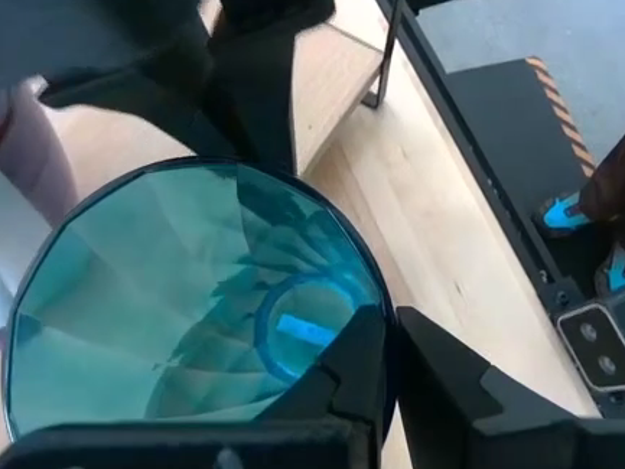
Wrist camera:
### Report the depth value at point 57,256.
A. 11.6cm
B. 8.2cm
A. 11.6cm

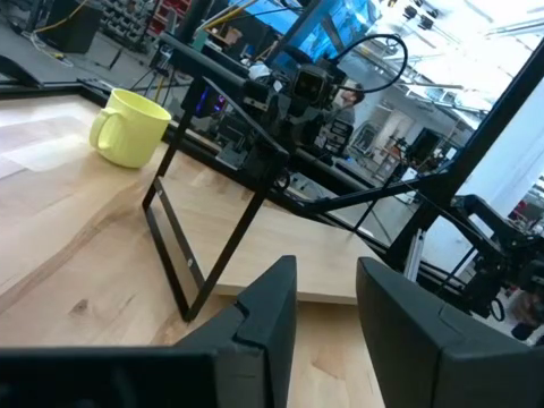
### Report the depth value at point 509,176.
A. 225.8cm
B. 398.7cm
B. 398.7cm

